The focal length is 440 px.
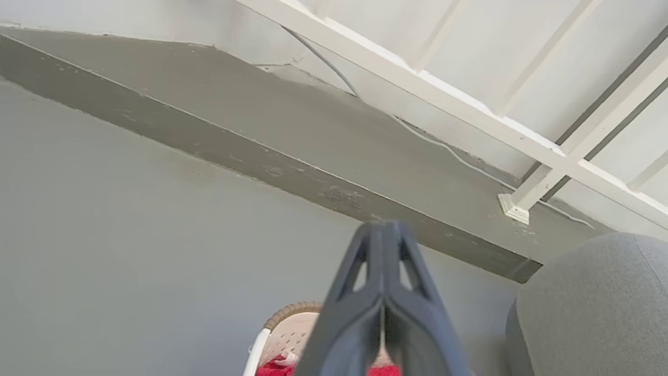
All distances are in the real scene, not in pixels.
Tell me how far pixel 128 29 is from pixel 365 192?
0.507 metres

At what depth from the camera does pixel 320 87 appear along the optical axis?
1.031 meters

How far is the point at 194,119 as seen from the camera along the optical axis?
74.3 cm

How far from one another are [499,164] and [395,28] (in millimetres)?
467

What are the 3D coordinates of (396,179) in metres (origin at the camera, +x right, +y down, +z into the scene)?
(0.128, -0.018, 0.895)

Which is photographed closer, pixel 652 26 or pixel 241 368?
pixel 241 368

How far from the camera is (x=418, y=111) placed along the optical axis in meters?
1.080

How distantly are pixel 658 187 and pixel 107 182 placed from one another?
3.896 feet

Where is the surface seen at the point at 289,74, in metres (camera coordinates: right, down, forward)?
(-0.098, -0.254, 1.010)

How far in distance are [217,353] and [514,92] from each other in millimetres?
700

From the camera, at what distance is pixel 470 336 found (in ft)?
2.501

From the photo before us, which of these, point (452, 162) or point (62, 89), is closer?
point (62, 89)

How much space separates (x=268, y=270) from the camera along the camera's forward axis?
681 millimetres

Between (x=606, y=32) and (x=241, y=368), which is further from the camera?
(x=606, y=32)

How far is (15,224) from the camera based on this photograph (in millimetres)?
557

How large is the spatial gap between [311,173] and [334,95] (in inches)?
12.03

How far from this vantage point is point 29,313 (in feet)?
1.612

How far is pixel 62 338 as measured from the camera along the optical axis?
489 millimetres

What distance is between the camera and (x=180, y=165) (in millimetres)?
751

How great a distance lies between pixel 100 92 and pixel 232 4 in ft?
1.054

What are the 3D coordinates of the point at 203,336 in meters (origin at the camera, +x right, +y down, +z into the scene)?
(-0.165, 0.189, 0.560)
